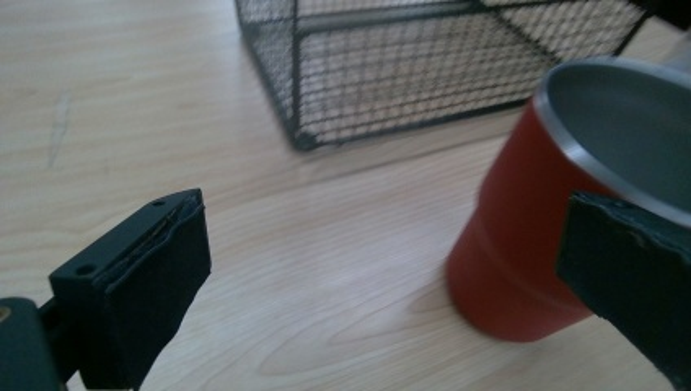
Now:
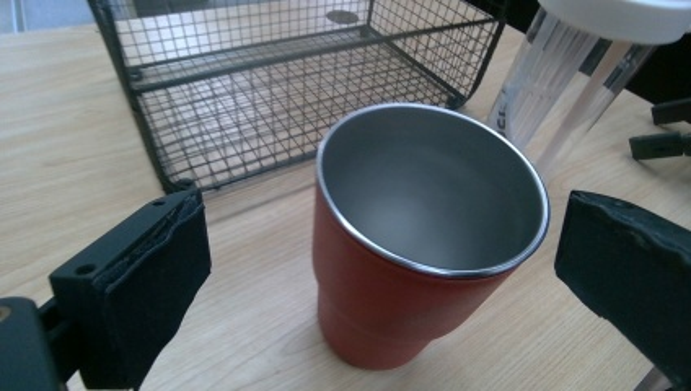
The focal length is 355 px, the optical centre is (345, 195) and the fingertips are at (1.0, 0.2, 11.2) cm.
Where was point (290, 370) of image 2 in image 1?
[417, 328]
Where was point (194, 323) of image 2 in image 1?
[323, 269]
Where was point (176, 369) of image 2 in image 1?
[309, 309]
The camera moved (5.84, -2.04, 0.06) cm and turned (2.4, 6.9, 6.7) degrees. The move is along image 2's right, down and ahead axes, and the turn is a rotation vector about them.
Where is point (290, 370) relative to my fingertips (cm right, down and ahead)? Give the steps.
Same point in image 1: (417, 328)
Lens distortion: small
Without the rotation = (417, 328) rotated by (-2.4, -6.9, -6.7) degrees = (390, 336)
Shift in x = 390 - 290 = 100 px
Pixels from centre = 390 - 345 = 45 px
Depth = (focal length · move right - pixels from centre · move ahead) / shift = (355 · 5.84 - 45 · 0.06) / 100 = (2073.2 - 2.7) / 100 = 2070.5 / 100 = 20.7 cm
Right of the camera = (x - centre x) · depth / focal length = (290 - 345) · 20.7 / 355 = -3.2 cm
Down from the camera = (y - centre y) · depth / focal length = (370 - 195) · 20.7 / 355 = 10.2 cm
Offset = (right, down, depth) - fingertips = (-3.2, 10.2, 20.7) - (1.0, 0.2, 11.2) = (-4.2, 10.0, 9.5) cm
Between the fingers? no
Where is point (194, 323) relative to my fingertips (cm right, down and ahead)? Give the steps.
Same point in image 1: (323, 269)
Lens distortion: small
Without the rotation = (323, 269) rotated by (-2.4, -6.9, -6.7) degrees = (289, 290)
Shift in x = 289 - 194 = 95 px
Pixels from centre = 289 - 345 = -56 px
Depth = (focal length · move right - pixels from centre · move ahead) / shift = (355 · 5.84 - (-56) · 0.06) / 95 = (2073.2 - (-3.36)) / 95 = 2076.56 / 95 = 21.9 cm
Right of the camera = (x - centre x) · depth / focal length = (194 - 345) · 21.9 / 355 = -9.3 cm
Down from the camera = (y - centre y) · depth / focal length = (323 - 195) · 21.9 / 355 = 7.9 cm
Offset = (right, down, depth) - fingertips = (-9.3, 7.9, 21.9) - (1.0, 0.2, 11.2) = (-10.3, 7.7, 10.7) cm
Between the fingers? no
